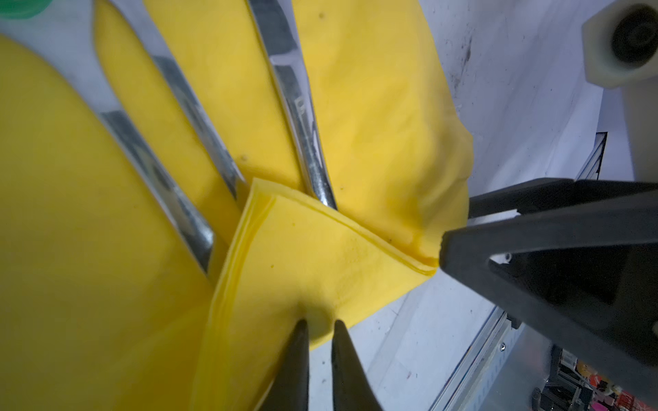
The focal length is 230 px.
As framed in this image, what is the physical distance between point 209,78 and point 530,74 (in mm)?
246

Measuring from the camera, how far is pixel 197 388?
73mm

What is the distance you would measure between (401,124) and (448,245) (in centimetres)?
5.0

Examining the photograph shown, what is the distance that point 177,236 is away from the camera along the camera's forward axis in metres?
0.064

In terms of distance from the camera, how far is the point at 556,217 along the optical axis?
0.078 m

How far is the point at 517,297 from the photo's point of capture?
8.7cm

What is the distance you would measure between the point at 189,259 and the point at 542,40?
28.9 cm

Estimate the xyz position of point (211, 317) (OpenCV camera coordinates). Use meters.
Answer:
(-0.034, 0.033, 0.071)

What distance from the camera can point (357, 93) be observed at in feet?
0.282

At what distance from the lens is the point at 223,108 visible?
0.065 meters

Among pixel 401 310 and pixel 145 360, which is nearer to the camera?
pixel 145 360

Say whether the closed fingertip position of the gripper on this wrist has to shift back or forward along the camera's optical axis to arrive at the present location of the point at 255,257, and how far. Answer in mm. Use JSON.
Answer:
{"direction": "back", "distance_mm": 20}

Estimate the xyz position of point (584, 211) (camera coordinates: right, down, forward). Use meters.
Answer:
(0.086, 0.003, 0.076)

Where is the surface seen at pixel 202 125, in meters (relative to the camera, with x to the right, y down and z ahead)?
(-0.033, -0.019, 0.062)

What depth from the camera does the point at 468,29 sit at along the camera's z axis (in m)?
0.129

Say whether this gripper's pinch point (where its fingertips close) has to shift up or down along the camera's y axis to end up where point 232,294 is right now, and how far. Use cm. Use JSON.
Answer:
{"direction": "up", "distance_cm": 2.4}

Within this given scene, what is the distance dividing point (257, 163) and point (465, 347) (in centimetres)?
25.8

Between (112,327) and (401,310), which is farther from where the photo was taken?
(401,310)

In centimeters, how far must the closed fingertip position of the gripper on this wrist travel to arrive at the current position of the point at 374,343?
5.6

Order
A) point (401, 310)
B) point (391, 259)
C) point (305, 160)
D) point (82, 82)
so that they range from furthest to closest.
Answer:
point (401, 310) → point (391, 259) → point (305, 160) → point (82, 82)

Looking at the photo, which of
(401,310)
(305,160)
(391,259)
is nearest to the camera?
(305,160)

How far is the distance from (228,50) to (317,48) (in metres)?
0.029

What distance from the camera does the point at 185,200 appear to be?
64mm

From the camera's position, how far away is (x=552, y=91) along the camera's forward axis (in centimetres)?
22.6

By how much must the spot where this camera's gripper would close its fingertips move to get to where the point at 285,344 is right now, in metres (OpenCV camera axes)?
(-0.013, -0.003, -0.009)

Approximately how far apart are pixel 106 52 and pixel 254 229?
0.167ft

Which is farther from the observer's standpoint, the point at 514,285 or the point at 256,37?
the point at 514,285
